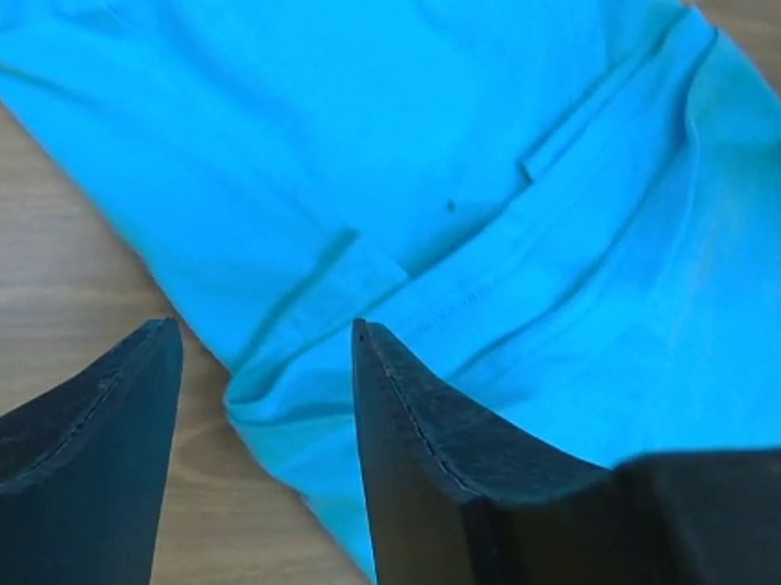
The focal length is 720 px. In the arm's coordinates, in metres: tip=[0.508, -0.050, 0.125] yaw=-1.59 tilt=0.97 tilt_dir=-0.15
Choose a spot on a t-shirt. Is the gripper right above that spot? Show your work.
T-shirt: at (368, 61)
Going straight down, the gripper lands at: (226, 323)
Offset right in the picture ≈ 0.048 m
Offset up in the picture ≈ 0.090 m
Picture right, in the arm's axes = (cos(yaw), sin(yaw)) = (cos(-1.59), sin(-1.59)) = (-0.019, -1.000)
Picture up, in the arm's axes = (-sin(yaw), cos(yaw)) = (1.000, -0.019)
Move = offset right × picture right + offset up × picture up = 0.048 × (-0.019, -1.000) + 0.090 × (1.000, -0.019) = (0.089, -0.050) m
Goal = tip + move = (0.508, -0.050) + (0.089, -0.050) = (0.597, -0.100) m
Distance to move = √(0.089² + (-0.050)²) = 0.102 m
Lined up (within 0.02 m)? 0.102 ≥ 0.02, so no
